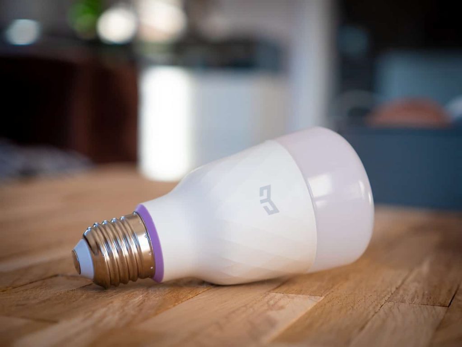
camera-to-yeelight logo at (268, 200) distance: 12.2 inches
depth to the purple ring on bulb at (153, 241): 12.0 inches
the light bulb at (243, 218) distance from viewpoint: 12.1 inches
